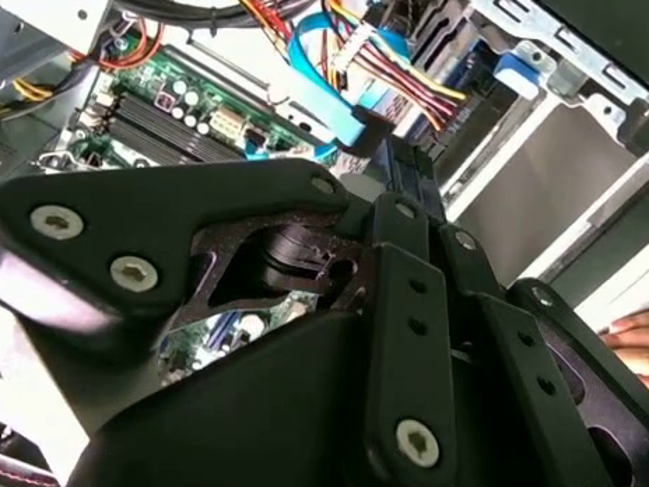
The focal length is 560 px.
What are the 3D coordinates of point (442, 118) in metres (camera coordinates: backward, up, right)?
(-0.206, 0.048, 0.045)

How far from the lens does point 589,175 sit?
0.832 ft

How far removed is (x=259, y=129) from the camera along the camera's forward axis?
366 mm

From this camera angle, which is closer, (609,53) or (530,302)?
(530,302)

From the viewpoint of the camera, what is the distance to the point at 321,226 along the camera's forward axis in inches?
4.54

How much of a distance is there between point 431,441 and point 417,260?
40 mm

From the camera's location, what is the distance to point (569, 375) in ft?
0.36

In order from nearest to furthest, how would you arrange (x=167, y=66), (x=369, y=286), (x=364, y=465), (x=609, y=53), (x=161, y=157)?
1. (x=364, y=465)
2. (x=369, y=286)
3. (x=609, y=53)
4. (x=167, y=66)
5. (x=161, y=157)

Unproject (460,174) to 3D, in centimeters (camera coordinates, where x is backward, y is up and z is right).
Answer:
(-22.7, 2.9, 5.7)

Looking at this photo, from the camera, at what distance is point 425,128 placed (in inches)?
8.64

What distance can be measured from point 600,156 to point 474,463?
8.61 inches

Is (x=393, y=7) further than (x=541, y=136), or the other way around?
(x=541, y=136)

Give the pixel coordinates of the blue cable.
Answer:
(325,87)

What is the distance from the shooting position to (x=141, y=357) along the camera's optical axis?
0.08 metres

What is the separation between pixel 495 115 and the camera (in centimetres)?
21.0

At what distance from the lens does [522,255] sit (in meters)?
0.28

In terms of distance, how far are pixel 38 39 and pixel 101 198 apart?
20.6cm

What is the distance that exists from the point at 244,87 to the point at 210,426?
0.32 meters
